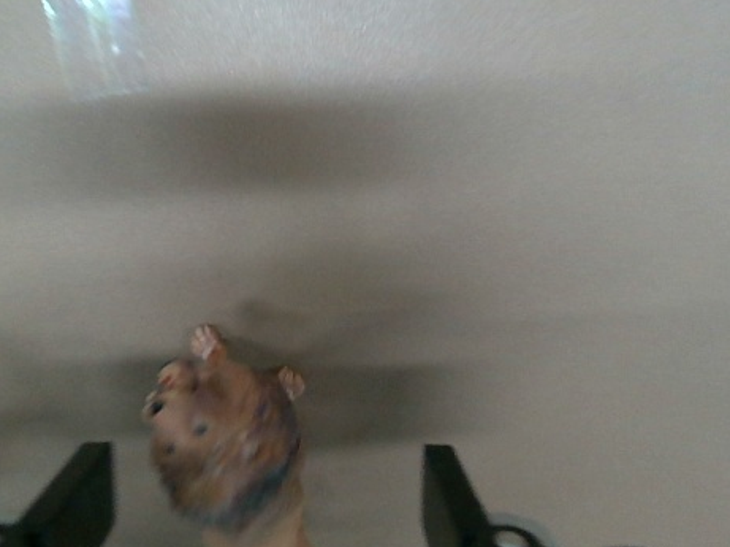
- Is the lion statue positioned less than 3 inches from the arm's fingertips?
a) No
b) Yes
- b)
